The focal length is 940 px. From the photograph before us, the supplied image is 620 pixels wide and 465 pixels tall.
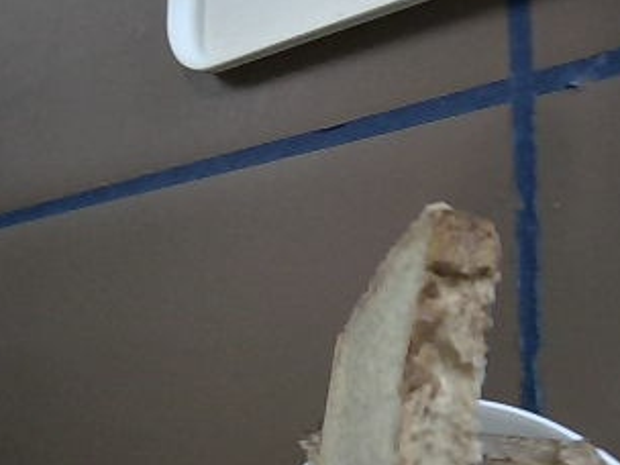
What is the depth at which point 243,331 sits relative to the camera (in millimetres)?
440

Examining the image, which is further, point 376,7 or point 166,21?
point 166,21

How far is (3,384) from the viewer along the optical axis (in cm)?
57.6

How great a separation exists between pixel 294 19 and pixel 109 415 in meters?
0.23

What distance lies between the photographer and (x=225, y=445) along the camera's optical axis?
17.15 inches

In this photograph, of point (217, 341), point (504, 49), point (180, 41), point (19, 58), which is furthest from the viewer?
point (19, 58)

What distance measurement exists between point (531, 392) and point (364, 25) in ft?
0.60

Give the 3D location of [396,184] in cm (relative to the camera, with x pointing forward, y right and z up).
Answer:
(39.3, 3.6, 2.0)

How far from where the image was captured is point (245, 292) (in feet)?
1.46

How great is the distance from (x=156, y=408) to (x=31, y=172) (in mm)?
198

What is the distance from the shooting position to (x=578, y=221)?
33.3cm

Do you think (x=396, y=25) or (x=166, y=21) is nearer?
(x=396, y=25)

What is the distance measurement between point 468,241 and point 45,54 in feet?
1.63

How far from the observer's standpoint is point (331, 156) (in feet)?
1.38

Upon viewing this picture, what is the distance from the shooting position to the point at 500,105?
0.36 m

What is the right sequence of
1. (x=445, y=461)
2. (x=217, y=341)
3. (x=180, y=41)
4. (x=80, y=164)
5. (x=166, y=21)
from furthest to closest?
(x=80, y=164) > (x=166, y=21) > (x=180, y=41) > (x=217, y=341) > (x=445, y=461)

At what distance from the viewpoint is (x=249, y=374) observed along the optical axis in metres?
0.43

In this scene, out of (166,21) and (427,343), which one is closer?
(427,343)

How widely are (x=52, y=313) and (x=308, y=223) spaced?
20.4 cm

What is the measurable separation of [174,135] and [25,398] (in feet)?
0.61

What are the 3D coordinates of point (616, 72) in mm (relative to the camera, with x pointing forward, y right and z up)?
(334, 108, 56)

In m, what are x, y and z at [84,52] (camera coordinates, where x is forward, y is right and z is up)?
(0.575, -0.135, 0.108)

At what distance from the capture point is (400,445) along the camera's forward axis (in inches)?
5.91
